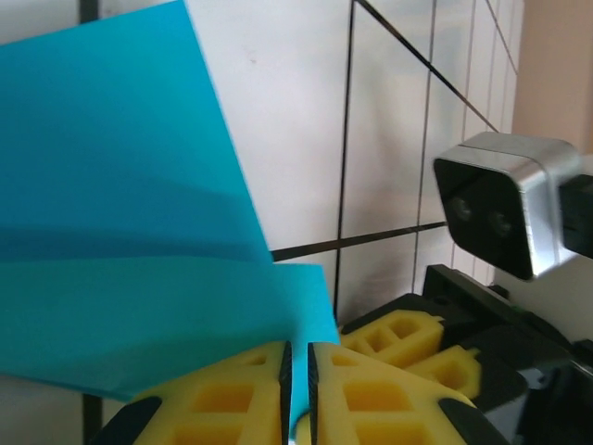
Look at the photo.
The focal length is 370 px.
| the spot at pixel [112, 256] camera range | 7.6 centimeters |
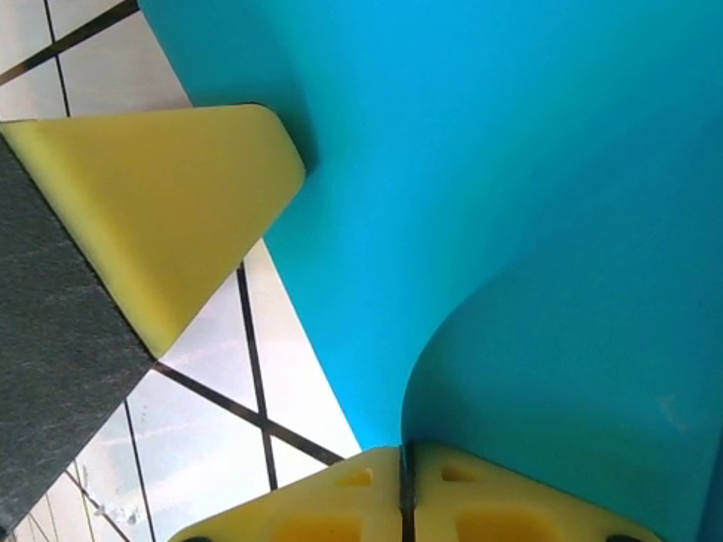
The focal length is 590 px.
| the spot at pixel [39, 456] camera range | 8.2 centimeters |
